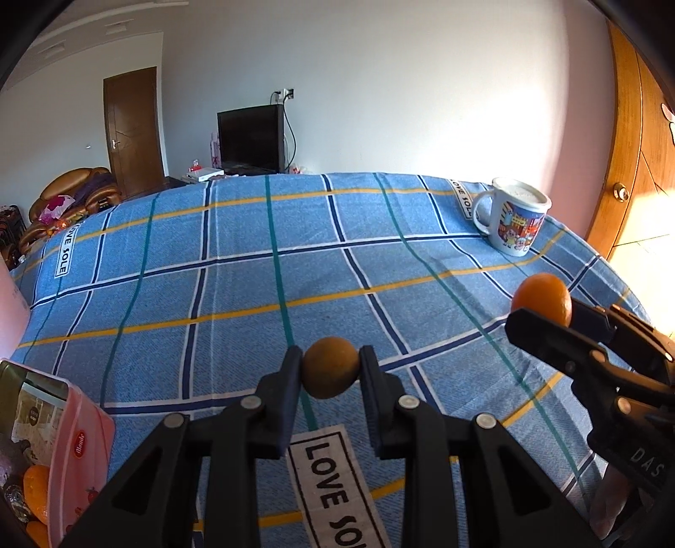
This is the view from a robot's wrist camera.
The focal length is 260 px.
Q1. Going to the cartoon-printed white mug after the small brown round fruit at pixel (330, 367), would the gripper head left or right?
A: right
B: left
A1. A

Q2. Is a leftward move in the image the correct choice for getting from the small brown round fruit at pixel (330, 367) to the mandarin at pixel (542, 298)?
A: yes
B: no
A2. B

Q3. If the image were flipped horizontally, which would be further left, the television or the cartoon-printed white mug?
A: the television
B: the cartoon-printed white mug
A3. B

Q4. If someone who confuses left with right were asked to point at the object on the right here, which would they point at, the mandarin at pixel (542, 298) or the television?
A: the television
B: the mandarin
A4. A

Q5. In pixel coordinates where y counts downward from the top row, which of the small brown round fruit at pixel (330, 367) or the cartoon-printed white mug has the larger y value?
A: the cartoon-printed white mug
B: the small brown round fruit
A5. B

